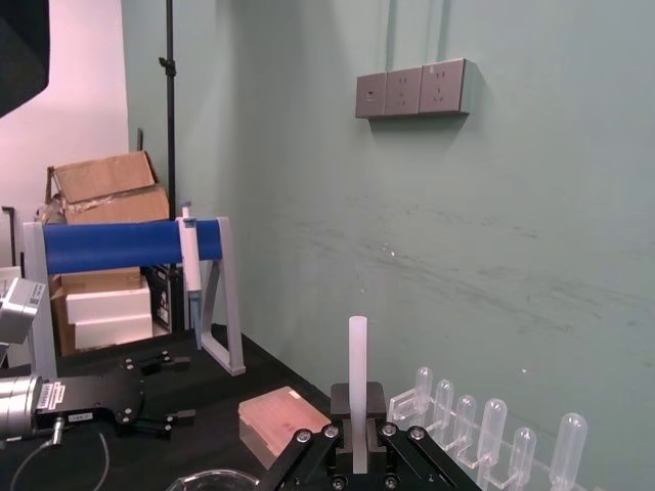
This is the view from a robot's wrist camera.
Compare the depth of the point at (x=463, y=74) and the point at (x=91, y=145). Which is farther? The point at (x=91, y=145)
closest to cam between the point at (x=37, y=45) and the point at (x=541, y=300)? The point at (x=541, y=300)
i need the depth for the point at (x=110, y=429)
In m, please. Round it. ~0.56 m
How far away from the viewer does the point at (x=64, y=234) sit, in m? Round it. ~0.56 m
